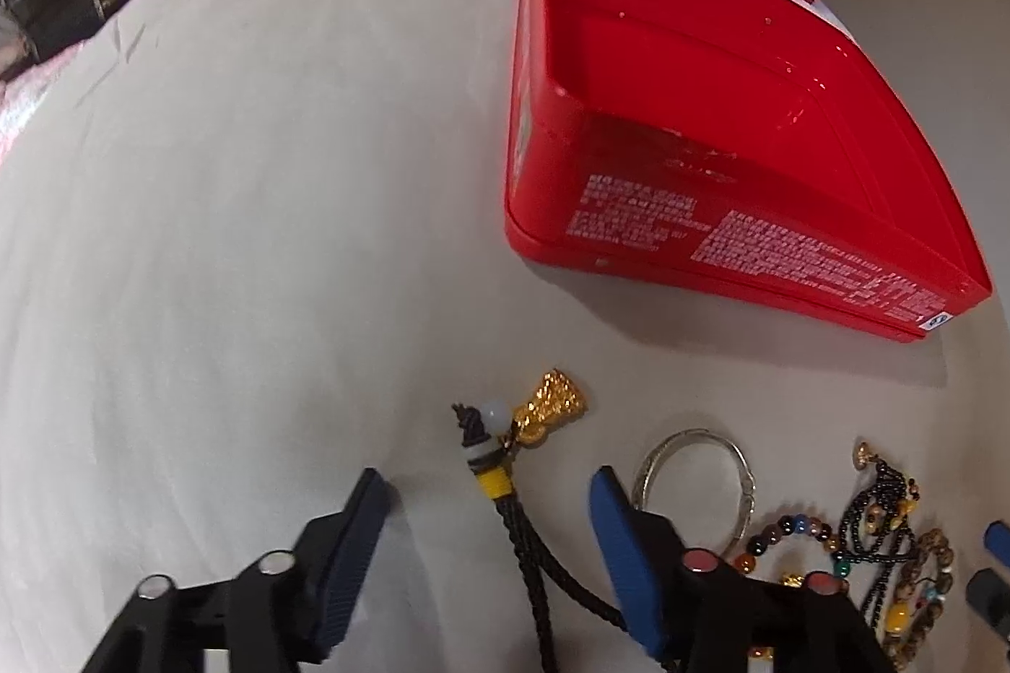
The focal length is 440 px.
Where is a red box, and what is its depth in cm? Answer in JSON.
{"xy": [725, 174], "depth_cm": 9.6}
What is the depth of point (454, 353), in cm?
13.6
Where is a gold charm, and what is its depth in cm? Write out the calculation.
Pixel: (557, 402)
Endpoints: (516, 426), (576, 386)
Size in pixels = √((576 - 516)² + (426 - 386)²) = 72 px
True size ≈ 2.3 cm
Distance from the camera = focal length · true size / size in pixels = 440 · 2.3 / 72 = 14.1 cm
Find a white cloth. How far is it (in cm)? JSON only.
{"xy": [232, 281], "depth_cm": 13.5}
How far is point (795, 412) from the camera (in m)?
0.145
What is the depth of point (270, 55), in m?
0.175
